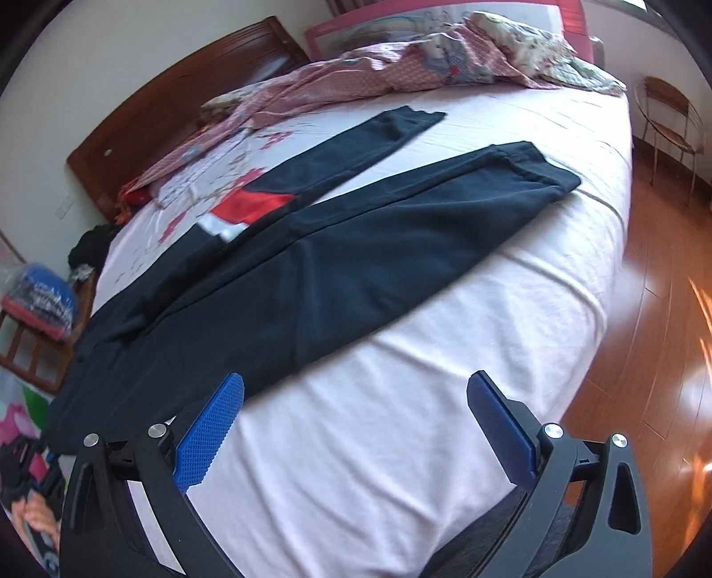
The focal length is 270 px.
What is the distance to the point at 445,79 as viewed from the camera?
1.554 feet

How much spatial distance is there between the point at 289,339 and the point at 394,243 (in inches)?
4.87

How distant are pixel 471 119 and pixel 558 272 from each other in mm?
335

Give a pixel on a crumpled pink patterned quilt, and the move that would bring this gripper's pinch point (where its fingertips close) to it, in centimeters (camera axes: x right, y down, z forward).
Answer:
[401,67], offset (11.0, -60.3, 36.0)

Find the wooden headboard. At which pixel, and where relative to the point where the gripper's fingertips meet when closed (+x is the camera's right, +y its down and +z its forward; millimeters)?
(178, 111), offset (-1164, -1262, 1074)

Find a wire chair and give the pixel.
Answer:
(668,116)

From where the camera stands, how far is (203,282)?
1.053ft

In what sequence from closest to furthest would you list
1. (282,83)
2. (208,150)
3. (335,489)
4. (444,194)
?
(335,489) → (444,194) → (282,83) → (208,150)

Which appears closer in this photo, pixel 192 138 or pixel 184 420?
pixel 184 420

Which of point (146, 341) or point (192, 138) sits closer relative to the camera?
point (146, 341)

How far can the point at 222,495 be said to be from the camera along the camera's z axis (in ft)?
0.55

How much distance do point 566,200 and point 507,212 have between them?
0.10m

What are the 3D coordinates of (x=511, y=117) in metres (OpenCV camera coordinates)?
(0.267, -0.309, 0.337)

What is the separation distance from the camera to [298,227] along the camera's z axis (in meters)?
0.30

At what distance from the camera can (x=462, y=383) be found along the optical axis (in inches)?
6.73

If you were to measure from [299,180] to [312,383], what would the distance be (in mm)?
320

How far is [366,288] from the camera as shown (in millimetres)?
225

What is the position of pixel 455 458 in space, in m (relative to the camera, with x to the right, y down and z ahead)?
(0.063, 0.102, 0.145)

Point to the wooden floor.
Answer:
(645, 311)

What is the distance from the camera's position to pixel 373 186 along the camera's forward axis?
1.036 feet

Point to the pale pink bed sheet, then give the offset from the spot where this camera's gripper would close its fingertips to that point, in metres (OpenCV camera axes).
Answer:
[401,400], offset (0.030, 0.034, 0.049)

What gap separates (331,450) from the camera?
172mm
